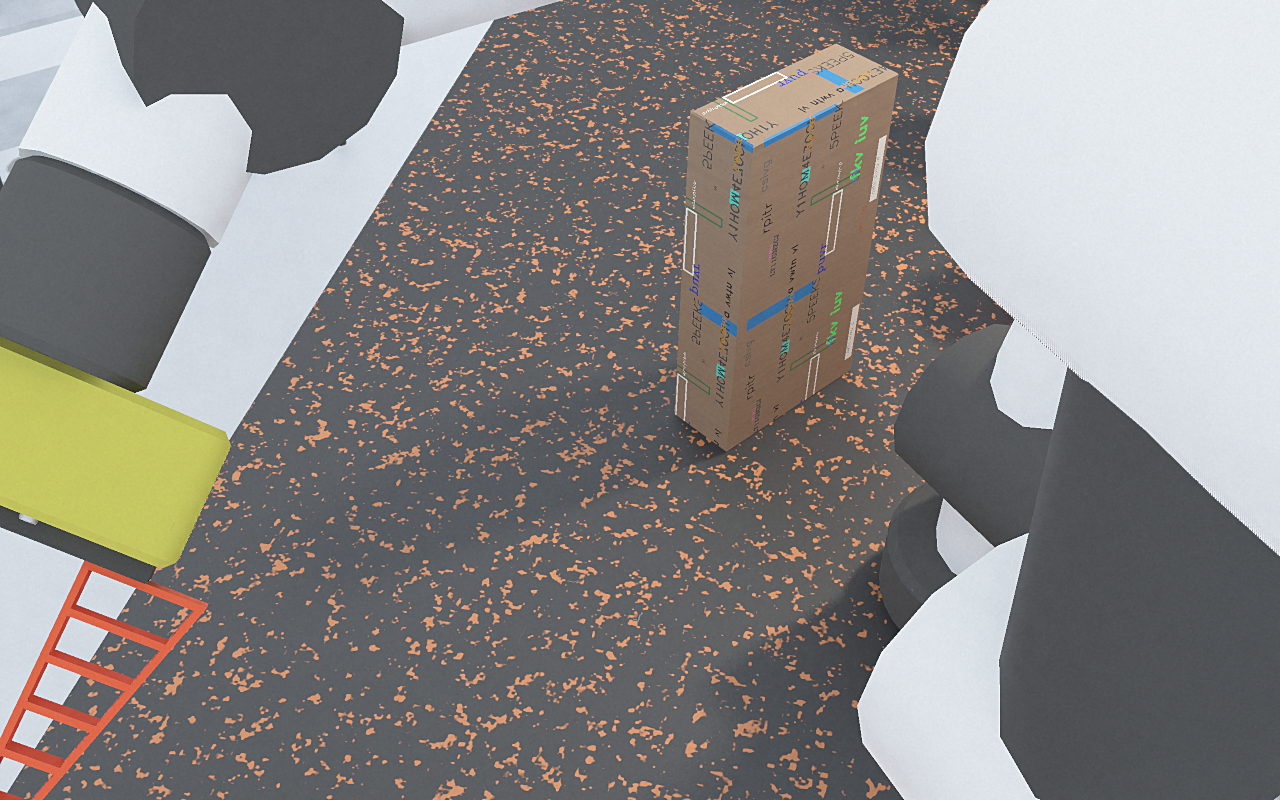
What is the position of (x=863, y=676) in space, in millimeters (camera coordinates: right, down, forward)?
(98, 122, 616)

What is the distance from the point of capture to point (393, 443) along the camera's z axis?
719mm

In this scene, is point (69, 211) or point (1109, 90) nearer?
point (1109, 90)

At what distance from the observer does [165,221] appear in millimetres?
383

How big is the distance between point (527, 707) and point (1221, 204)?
42.8 cm

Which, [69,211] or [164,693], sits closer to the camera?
[69,211]

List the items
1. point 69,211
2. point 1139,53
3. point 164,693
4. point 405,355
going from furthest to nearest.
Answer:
point 405,355 > point 164,693 > point 69,211 > point 1139,53

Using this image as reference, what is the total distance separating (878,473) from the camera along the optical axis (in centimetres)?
71.1

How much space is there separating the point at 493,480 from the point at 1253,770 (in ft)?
1.410

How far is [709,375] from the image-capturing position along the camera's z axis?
27.54 inches

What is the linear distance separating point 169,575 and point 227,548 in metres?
0.029

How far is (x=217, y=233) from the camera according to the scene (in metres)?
0.403

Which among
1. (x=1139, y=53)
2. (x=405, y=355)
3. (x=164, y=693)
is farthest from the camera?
(x=405, y=355)

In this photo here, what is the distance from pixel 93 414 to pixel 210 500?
0.317 meters

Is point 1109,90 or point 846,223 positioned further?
point 846,223

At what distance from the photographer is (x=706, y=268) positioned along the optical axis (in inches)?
26.04

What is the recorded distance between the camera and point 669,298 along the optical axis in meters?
0.814

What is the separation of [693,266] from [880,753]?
0.295 metres

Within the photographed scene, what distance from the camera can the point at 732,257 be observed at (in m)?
0.643

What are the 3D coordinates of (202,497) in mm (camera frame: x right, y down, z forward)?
(-121, 27, 388)

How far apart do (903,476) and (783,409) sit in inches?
2.87

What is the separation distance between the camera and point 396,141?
250.6 cm

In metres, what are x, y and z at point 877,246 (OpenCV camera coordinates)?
(0.145, -0.094, 0.857)
